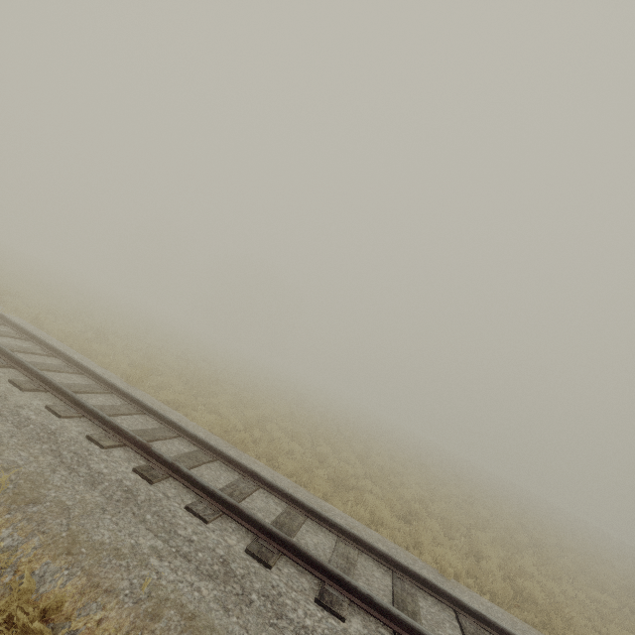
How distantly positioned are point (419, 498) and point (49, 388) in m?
12.9

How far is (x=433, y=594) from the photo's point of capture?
5.36 metres

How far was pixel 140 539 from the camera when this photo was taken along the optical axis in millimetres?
3920

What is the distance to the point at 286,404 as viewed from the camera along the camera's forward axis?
2058 cm

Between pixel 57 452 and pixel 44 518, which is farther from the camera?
pixel 57 452

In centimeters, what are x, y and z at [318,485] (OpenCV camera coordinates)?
(4, 471, 889)

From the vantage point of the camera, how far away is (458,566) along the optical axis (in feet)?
24.0

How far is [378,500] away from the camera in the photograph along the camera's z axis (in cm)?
917

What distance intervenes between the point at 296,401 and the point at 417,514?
14230mm

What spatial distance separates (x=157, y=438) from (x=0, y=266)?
75.1 feet

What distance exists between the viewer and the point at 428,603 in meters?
5.18

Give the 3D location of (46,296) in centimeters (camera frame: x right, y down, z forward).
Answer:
(-1468, -115, 1717)

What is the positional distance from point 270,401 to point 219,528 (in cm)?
1456

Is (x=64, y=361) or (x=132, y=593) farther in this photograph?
(x=64, y=361)

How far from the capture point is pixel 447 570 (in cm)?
686

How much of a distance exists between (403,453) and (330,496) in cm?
1477

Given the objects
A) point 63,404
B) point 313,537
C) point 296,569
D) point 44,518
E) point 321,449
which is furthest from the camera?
point 321,449

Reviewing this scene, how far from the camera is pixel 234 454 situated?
7.96m

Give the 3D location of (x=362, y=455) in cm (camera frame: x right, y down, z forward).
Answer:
(209, 640, 1467)

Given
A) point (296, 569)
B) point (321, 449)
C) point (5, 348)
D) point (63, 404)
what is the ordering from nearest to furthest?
point (296, 569) < point (63, 404) < point (5, 348) < point (321, 449)

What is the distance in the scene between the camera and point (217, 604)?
352 centimetres

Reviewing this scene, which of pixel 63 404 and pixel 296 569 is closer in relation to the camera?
pixel 296 569
